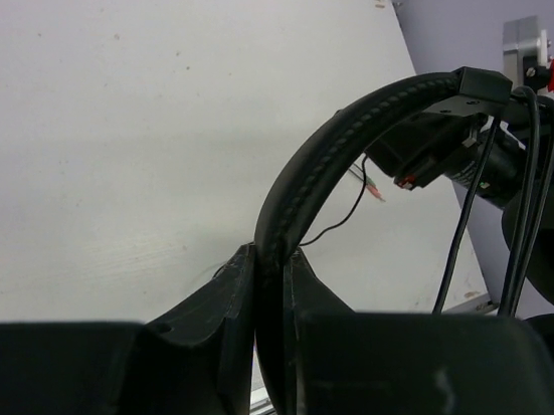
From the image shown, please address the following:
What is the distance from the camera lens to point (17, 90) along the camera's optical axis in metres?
0.50

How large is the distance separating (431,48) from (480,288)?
539 mm

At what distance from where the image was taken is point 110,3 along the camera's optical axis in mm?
589

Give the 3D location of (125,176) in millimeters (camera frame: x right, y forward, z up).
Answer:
(-204, 532, 42)

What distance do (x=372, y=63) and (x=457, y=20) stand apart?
0.20 meters

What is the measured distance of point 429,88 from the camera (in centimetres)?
13.7

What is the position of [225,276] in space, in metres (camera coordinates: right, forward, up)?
(-0.014, 0.110, -0.019)

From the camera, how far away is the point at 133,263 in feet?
1.66

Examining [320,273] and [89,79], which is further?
[320,273]

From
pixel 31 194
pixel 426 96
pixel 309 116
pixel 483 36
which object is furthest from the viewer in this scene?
pixel 483 36

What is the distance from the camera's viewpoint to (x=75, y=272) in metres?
0.47

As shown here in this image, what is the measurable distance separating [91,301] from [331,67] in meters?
0.58

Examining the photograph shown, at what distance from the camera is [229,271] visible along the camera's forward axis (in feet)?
0.38

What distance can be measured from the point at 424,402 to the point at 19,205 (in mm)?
540

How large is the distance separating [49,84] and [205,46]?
0.800 feet

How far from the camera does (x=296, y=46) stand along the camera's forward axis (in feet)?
2.42

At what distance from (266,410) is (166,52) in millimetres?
546

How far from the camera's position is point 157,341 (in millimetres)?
42

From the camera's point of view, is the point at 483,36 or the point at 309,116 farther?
the point at 483,36

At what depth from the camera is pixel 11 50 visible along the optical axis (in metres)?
0.51

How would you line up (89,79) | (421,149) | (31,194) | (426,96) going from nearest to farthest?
1. (426,96)
2. (421,149)
3. (31,194)
4. (89,79)

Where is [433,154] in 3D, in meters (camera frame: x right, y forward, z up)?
(0.133, 0.329, 0.045)
